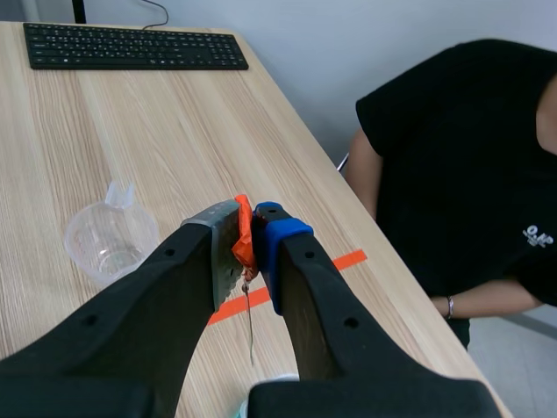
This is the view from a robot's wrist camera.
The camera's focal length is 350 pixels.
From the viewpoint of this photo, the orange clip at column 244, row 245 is 0.12 meters away.
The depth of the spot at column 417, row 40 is 0.77 meters.
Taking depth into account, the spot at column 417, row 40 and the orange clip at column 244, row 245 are 0.83 meters apart.
